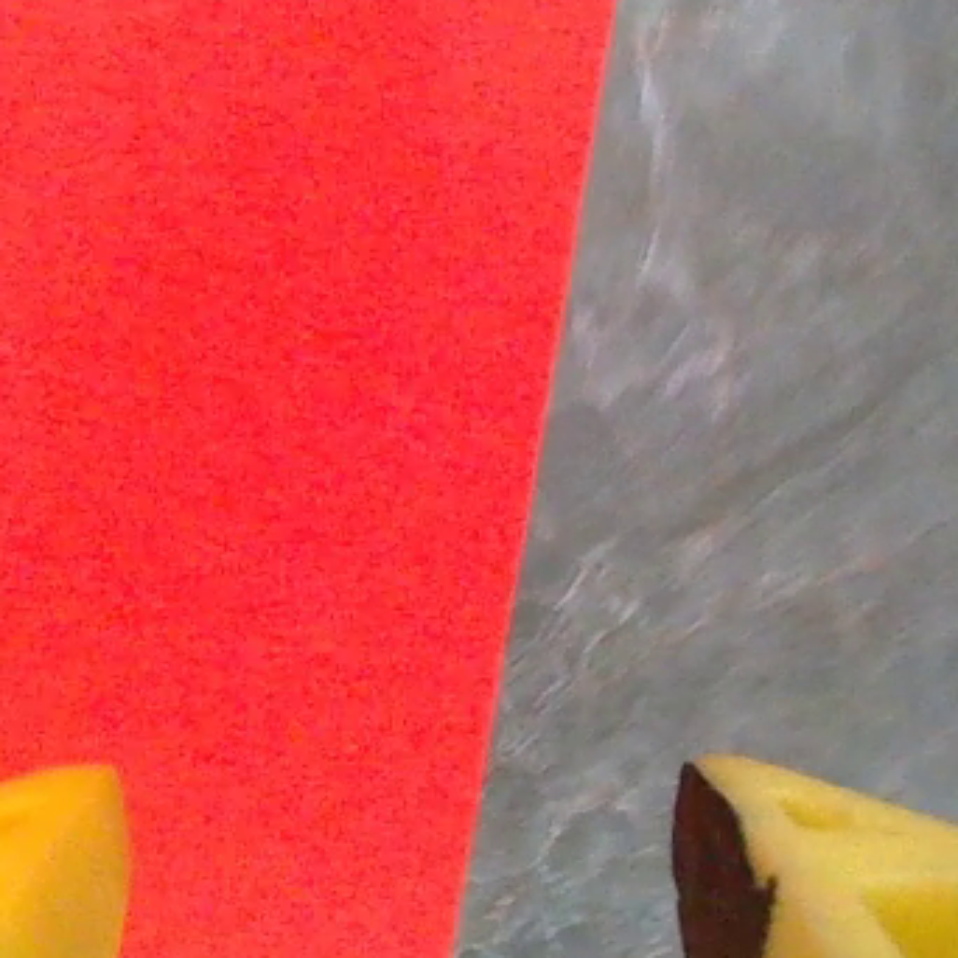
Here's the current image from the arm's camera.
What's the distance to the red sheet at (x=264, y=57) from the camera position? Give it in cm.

15.6 centimeters

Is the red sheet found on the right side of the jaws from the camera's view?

no

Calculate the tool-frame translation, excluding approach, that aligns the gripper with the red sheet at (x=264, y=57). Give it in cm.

1.9 centimeters left, then 4.9 centimeters up

